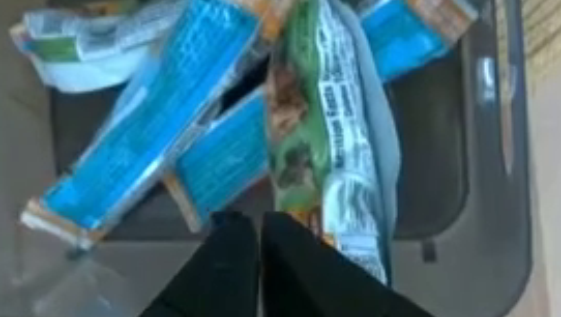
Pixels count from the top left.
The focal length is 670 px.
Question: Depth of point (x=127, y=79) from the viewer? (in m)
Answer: 0.263

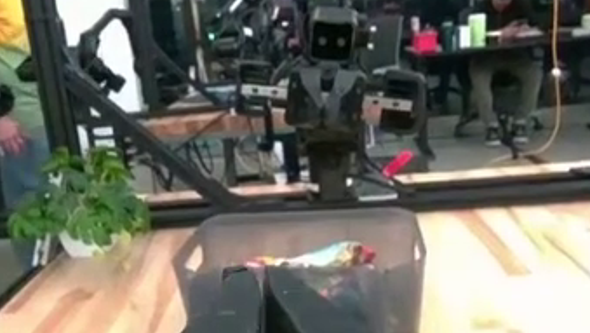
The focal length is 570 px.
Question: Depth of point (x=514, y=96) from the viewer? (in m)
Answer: 4.351

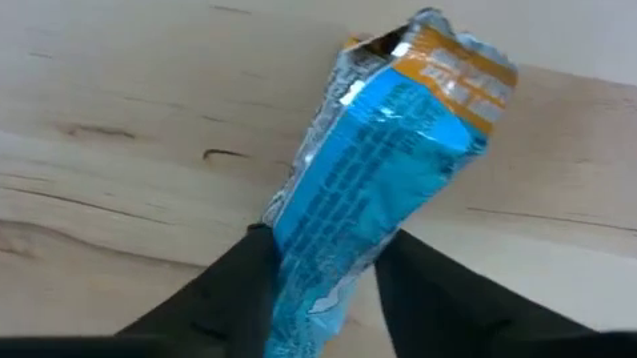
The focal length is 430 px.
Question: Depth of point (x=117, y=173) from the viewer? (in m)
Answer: 0.120

